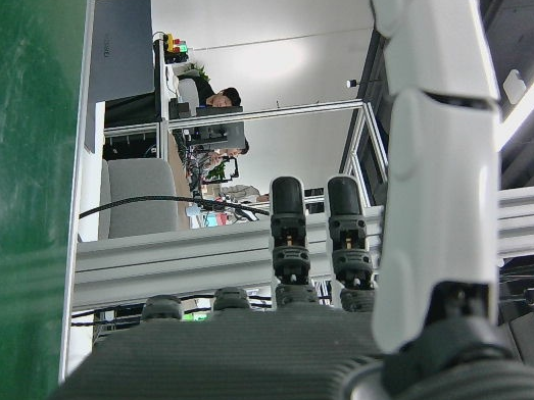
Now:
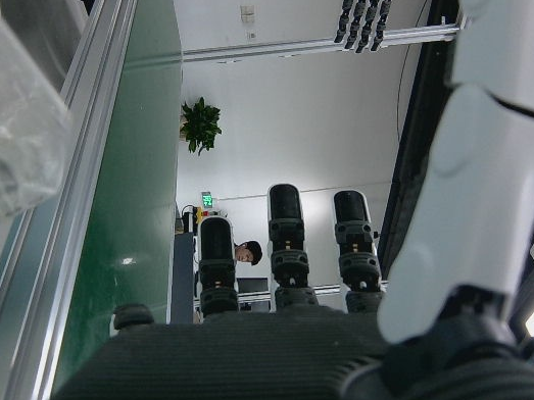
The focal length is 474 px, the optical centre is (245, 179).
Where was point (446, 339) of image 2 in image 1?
on the gripper
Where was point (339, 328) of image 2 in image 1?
on the gripper
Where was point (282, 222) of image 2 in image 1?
moved
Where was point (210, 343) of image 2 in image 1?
on the gripper
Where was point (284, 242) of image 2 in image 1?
moved
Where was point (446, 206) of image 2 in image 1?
moved
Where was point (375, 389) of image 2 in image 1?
on the gripper
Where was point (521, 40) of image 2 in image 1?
moved
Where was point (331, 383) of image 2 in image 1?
on the gripper
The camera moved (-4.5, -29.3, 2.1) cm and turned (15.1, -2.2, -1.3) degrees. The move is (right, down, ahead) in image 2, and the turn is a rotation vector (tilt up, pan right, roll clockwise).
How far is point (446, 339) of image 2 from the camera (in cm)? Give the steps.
Same point in image 1: it moves with the camera, so can't triangulate
Depth ~ 8.6 cm
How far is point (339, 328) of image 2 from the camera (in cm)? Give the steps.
Same point in image 1: it moves with the camera, so can't triangulate
Depth ~ 9.4 cm
